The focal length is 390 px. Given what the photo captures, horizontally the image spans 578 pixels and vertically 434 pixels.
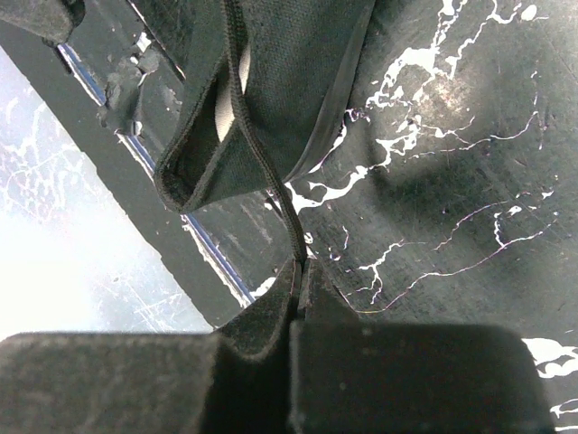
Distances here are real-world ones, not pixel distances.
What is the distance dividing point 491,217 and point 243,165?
10.6cm

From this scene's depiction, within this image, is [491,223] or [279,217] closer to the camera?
[491,223]

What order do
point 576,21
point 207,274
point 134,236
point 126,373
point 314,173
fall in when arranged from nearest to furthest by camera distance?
point 126,373, point 576,21, point 314,173, point 207,274, point 134,236

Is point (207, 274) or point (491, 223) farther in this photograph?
point (207, 274)

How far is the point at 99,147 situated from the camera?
11.55 inches

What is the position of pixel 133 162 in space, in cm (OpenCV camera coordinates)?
(-10.6, -3.7, 27.8)

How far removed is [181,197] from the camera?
154 mm

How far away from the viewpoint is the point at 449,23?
0.14 m

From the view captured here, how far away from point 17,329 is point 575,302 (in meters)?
0.64

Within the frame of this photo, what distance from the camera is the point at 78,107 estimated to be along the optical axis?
28.9 centimetres

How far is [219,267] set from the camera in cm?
27.0

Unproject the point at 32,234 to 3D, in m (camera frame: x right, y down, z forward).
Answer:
(-0.255, 0.018, 0.412)

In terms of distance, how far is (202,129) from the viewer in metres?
0.15

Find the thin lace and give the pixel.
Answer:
[256, 146]

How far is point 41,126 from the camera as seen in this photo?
0.33m

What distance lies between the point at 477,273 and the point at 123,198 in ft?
0.81

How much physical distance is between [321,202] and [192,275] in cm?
13.0

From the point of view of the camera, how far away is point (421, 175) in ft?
0.56
